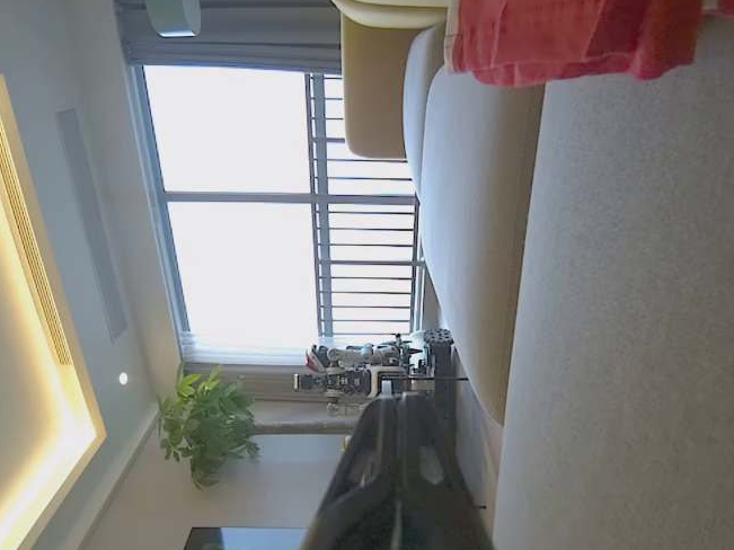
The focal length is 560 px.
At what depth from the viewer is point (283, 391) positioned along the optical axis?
4.560 m

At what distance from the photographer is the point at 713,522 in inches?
7.01

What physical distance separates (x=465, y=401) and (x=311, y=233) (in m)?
2.104

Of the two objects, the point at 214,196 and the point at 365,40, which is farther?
the point at 214,196

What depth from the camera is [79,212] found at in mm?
3851

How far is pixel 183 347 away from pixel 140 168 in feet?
4.848

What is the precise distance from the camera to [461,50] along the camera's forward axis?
0.941ft

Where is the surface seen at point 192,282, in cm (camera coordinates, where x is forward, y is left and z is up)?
(469.6, 144.0, -7.2)

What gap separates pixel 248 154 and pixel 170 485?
96.70 inches

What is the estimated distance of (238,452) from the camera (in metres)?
3.911

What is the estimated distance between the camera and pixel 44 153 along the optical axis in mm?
3474

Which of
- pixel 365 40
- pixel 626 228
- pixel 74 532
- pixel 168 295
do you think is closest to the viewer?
pixel 626 228

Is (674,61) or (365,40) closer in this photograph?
(674,61)

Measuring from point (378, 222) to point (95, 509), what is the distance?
9.355ft

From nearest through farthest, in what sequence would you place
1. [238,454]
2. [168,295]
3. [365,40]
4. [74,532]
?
[365,40] → [74,532] → [238,454] → [168,295]

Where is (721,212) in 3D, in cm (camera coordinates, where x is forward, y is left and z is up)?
(18.7, -12.0, 2.1)

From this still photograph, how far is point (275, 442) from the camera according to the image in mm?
4131

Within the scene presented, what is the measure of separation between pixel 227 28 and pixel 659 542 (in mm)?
4052

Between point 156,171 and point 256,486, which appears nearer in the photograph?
point 256,486

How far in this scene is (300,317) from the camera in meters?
4.775

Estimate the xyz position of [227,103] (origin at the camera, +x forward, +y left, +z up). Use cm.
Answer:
(419.4, 98.1, 119.1)

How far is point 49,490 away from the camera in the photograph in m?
3.306

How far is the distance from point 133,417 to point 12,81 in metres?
2.498
